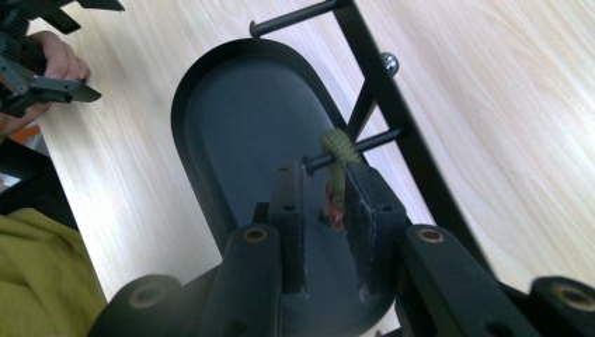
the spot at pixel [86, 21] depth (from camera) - 344 millimetres
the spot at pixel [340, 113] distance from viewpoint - 294 millimetres
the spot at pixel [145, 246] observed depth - 303 millimetres
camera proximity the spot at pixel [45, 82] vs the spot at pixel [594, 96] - The spot at pixel [45, 82]
